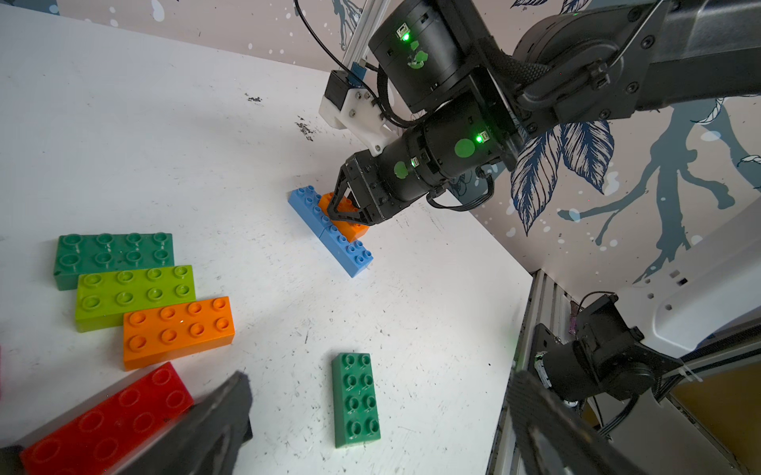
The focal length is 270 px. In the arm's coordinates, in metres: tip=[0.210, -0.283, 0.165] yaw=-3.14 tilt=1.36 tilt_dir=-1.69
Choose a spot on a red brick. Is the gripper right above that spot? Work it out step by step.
Red brick: at (106, 423)
Spot straight below the gripper: (267, 467)
Offset right in the image ≈ -0.095 m
Offset up in the image ≈ 0.007 m
Image right, in the arm's axes = (cos(yaw), sin(yaw)) = (cos(-3.14), sin(-3.14)) = (-1.000, -0.002)
Image up, in the arm's axes = (-sin(yaw), cos(yaw)) = (0.002, -1.000)
Move = offset right × image right + offset up × image up = -0.095 × (-1.000, -0.002) + 0.007 × (0.002, -1.000) = (0.095, -0.007) m
Goal = tip + move = (0.210, -0.283) + (0.095, -0.007) = (0.305, -0.290) m
Length of the move = √(0.095² + (-0.007)²) = 0.095 m
Lined up (within 0.02 m)? 0.095 ≥ 0.02, so no
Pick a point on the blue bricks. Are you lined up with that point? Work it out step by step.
Blue bricks: at (329, 230)
Spot straight below the gripper: (267, 467)
Offset right in the image ≈ 0.003 m
Offset up in the image ≈ 0.210 m
Image right, in the arm's axes = (cos(yaw), sin(yaw)) = (cos(-3.14), sin(-3.14)) = (-1.000, -0.002)
Image up, in the arm's axes = (-sin(yaw), cos(yaw)) = (0.002, -1.000)
Move = offset right × image right + offset up × image up = 0.003 × (-1.000, -0.002) + 0.210 × (0.002, -1.000) = (-0.003, -0.210) m
Goal = tip + move = (0.210, -0.283) + (-0.003, -0.210) = (0.207, -0.493) m
Length of the move = √((-0.003)² + (-0.210)²) = 0.210 m
Lined up (within 0.02 m)? 0.210 ≥ 0.02, so no
